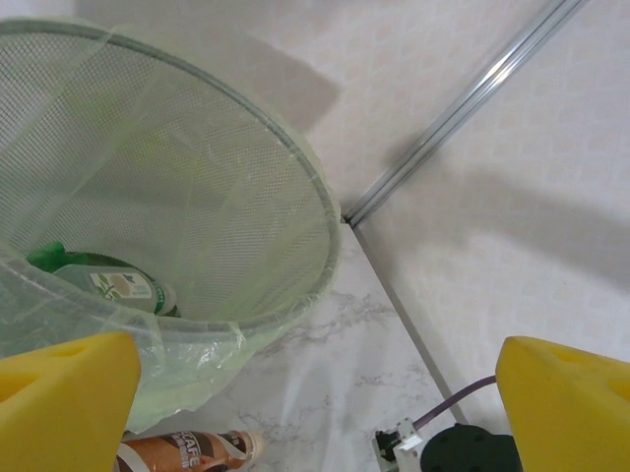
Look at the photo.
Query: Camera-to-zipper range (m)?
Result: Can't see any zipper
Query: Where in the image can you see the green bottle?
Result: x=98, y=280
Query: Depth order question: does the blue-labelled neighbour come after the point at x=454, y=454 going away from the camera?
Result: No blue-labelled neighbour in this image
